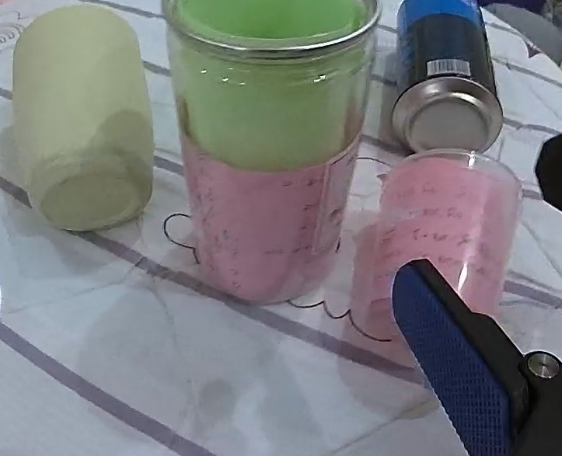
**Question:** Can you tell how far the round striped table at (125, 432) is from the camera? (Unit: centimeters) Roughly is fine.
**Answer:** Somewhere near 18 cm.

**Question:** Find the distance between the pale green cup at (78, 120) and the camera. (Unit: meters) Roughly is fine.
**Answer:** 0.20 m from the camera.

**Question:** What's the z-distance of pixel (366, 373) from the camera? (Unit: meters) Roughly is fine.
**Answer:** Close to 0.20 m.

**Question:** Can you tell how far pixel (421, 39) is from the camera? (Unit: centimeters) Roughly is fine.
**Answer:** Somewhere near 26 cm.

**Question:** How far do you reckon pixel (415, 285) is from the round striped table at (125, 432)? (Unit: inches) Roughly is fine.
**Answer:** About 5 in, straight-line.

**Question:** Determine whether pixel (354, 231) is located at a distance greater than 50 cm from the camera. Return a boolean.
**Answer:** false

